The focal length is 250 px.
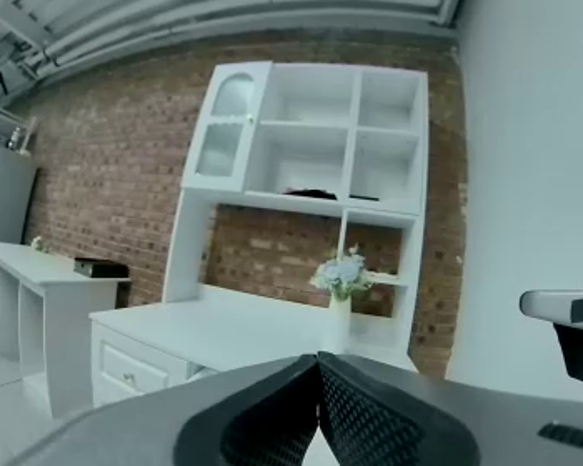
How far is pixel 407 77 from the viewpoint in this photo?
0.912m

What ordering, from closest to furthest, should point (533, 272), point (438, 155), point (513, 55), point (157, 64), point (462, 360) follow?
point (533, 272)
point (513, 55)
point (462, 360)
point (438, 155)
point (157, 64)

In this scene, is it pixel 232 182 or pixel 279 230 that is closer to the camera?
pixel 232 182

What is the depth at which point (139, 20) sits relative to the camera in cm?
136.8

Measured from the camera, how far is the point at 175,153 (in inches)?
56.31

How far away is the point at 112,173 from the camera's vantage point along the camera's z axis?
1.535m

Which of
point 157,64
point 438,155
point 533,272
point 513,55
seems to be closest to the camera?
point 533,272

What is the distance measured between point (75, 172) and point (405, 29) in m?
2.599

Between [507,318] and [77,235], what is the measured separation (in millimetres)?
2471

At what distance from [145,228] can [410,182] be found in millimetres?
1457

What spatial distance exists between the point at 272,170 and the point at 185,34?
57.64 inches

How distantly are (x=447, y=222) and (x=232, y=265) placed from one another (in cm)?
107.7

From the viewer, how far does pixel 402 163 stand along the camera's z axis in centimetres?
109.1

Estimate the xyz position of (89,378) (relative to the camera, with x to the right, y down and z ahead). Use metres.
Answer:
(-1.104, 0.788, 1.056)

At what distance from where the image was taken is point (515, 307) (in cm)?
61.4

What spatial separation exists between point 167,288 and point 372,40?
5.813 ft

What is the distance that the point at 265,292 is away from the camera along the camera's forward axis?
3.970 feet

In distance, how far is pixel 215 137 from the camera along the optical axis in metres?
1.028

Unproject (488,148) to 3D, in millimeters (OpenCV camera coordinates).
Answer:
(847, -364, 877)

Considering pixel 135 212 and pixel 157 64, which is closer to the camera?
pixel 135 212

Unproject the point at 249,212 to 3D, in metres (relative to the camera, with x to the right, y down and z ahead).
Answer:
(-0.217, -0.106, 1.276)

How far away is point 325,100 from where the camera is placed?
1.208 meters

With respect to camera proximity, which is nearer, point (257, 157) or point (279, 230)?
point (257, 157)
